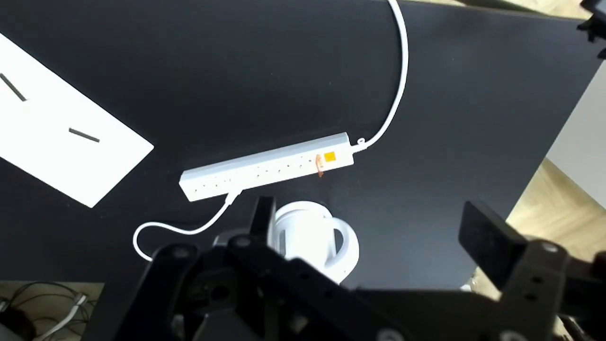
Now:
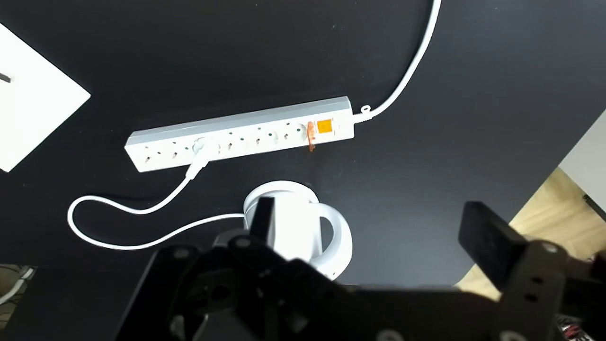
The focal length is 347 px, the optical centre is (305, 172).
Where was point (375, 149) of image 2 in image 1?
[374, 171]
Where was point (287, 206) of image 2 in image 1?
[304, 221]
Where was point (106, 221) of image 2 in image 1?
[162, 243]
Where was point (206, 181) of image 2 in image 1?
[241, 205]
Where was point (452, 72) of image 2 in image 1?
[427, 107]
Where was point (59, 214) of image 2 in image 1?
[126, 239]
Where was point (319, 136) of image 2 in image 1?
[326, 164]
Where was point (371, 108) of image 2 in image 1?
[365, 140]
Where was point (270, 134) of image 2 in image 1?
[288, 166]
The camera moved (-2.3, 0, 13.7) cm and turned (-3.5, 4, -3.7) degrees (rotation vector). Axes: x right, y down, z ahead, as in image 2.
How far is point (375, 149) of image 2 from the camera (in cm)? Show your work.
Same point in image 1: (374, 171)
Lens distortion: small
With the camera's turn undone = (374, 171) rotated by (3.5, -4, 3.7) degrees = (350, 154)
Parallax in x = 350 − 375 = -25 px
Pixels from centre = 350 − 305 = 45 px
Depth = (focal length × move right − pixels from centre × move ahead) ÷ parallax = (347 × (-2.3) − 45 × 13.7) ÷ (-25) = (-798.1 − 616.5) ÷ (-25) = -1414.6 ÷ (-25) = 56.6 cm
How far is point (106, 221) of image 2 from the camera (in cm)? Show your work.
Same point in image 1: (162, 243)
Lens distortion: small
With the camera's turn undone = (162, 243) rotated by (3.5, -4, 3.7) degrees = (131, 213)
Parallax in x = 131 − 106 = 25 px
Pixels from centre = 131 − 305 = -174 px
Depth = (focal length × move right − pixels from centre × move ahead) ÷ parallax = (347 × (-2.3) − (-174) × 13.7) ÷ 25 = (-798.1 − (-2383.8)) ÷ 25 = 1585.7 ÷ 25 = 63.4 cm
